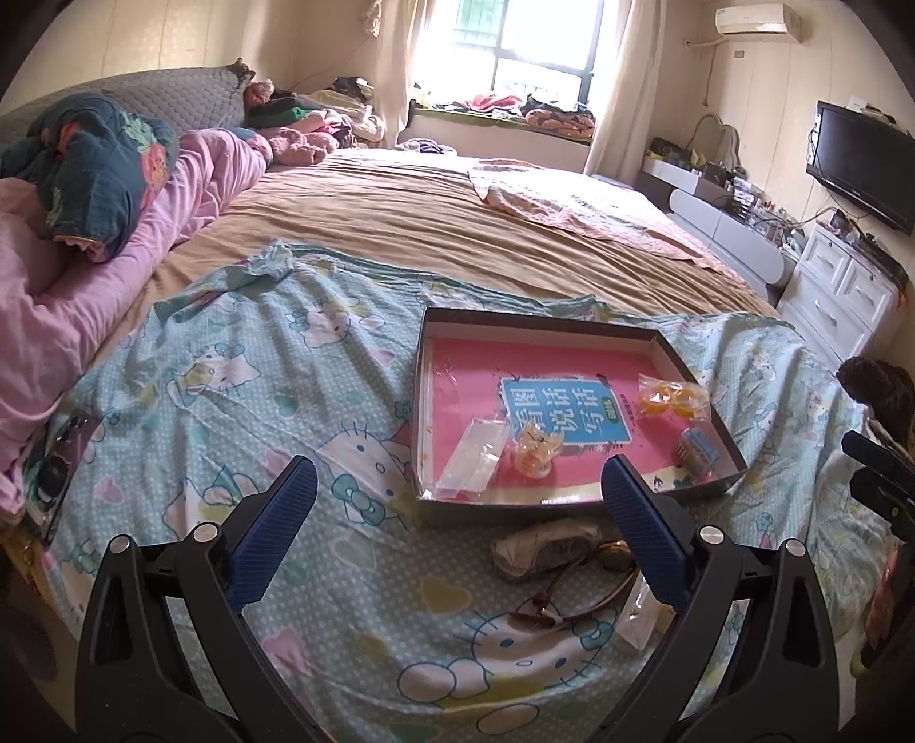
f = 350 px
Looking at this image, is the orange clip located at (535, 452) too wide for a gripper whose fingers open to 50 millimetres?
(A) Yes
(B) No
(B)
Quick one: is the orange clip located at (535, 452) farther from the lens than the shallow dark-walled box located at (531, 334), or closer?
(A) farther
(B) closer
(B)
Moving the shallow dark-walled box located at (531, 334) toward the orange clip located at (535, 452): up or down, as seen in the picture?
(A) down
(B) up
(A)
